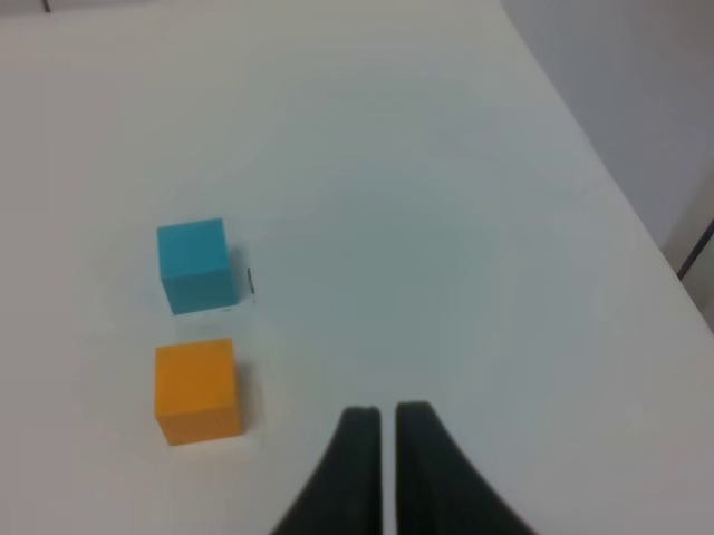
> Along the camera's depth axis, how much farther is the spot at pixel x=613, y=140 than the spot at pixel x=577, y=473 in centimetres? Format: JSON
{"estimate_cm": 28}
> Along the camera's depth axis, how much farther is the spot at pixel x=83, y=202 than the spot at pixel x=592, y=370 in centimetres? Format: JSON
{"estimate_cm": 8}
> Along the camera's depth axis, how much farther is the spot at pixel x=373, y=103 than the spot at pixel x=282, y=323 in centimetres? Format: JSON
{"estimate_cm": 15}
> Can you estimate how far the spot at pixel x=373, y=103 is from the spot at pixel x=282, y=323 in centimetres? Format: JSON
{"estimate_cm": 23}
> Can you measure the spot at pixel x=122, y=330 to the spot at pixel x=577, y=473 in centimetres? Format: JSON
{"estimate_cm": 28}
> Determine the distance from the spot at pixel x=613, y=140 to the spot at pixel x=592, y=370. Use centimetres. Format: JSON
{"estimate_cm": 31}
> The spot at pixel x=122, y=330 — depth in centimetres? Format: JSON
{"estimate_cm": 42}
